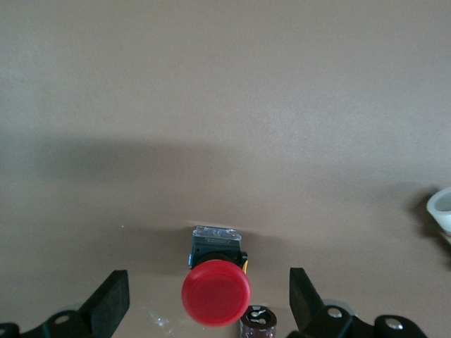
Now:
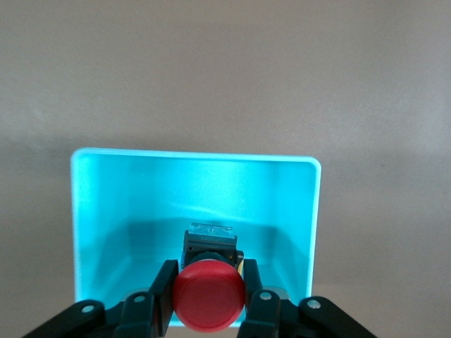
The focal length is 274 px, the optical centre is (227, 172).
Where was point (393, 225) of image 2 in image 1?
[44, 154]
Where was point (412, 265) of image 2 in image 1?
[72, 202]
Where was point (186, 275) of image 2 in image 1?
moved
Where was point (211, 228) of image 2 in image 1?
moved
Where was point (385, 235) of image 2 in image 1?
[36, 165]
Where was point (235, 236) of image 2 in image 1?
moved
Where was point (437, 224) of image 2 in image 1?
[96, 155]
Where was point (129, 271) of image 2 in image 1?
out of view
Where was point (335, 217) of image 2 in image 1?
out of view
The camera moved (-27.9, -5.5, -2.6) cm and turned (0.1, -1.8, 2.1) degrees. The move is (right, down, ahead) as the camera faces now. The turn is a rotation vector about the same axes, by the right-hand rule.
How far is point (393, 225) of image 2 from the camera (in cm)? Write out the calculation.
Same point in image 1: (44, 154)
Lens distortion: small
Corrected for the turn = (44, 154) rotated by (-0.1, 1.8, -2.1) degrees = (56, 161)
Shift in x = 56 - 393 = -337 px
Pixels from centre = 56 - 227 = -171 px
Depth = (focal length * move right - pixels from centre * move ahead) / shift = (274 * (-27.9) - (-171) * (-2.6)) / (-337) = (-7644.6 - 444.6) / (-337) = -8089.2 / (-337) = 24.0 cm
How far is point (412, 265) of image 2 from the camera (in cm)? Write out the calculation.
Same point in image 1: (72, 202)
Lens distortion: small
Corrected for the turn = (72, 202) rotated by (-0.1, 1.8, -2.1) degrees = (84, 207)
Shift in x = 84 - 412 = -328 px
Pixels from centre = 84 - 227 = -143 px
Depth = (focal length * move right - pixels from centre * move ahead) / shift = (274 * (-27.9) - (-143) * (-2.6)) / (-328) = (-7644.6 - 371.8) / (-328) = -8016.4 / (-328) = 24.4 cm
